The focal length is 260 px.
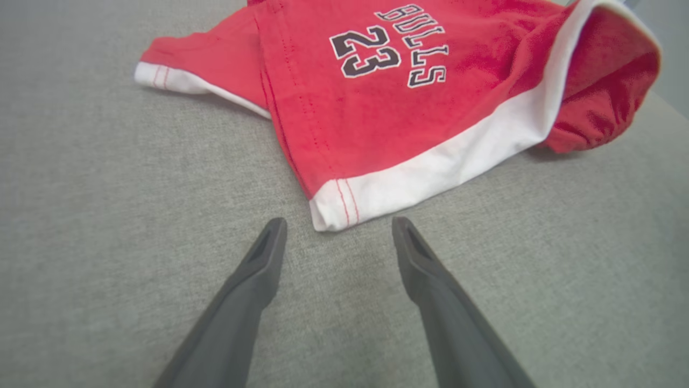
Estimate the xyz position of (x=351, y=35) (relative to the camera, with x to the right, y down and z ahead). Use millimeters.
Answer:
(5, -83, 145)

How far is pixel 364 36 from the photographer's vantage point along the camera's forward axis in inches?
5.67

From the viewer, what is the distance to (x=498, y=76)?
15.6 centimetres

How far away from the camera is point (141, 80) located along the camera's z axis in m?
0.131

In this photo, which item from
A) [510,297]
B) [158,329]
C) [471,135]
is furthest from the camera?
[471,135]

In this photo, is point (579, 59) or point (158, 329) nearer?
point (158, 329)

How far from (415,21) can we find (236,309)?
163mm

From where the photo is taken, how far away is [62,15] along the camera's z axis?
0.558ft

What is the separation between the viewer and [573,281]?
0.130m

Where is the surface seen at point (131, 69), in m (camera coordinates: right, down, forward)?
(-0.118, -0.065, 0.144)

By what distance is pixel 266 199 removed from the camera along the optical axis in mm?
115

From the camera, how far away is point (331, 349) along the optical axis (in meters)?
0.092

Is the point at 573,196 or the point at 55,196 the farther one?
the point at 573,196

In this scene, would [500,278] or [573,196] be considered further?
[573,196]

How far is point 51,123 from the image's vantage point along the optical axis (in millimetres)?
115

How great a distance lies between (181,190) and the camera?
0.359ft

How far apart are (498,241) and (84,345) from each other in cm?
16.5

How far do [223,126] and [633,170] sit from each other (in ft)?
0.972

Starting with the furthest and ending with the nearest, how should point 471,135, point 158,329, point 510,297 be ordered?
1. point 471,135
2. point 510,297
3. point 158,329

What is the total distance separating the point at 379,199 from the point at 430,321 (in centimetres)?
5.8

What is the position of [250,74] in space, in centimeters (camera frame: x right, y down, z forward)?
(-4.9, -6.0, 14.2)

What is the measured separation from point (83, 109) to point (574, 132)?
10.51 inches

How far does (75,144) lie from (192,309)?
0.091 metres
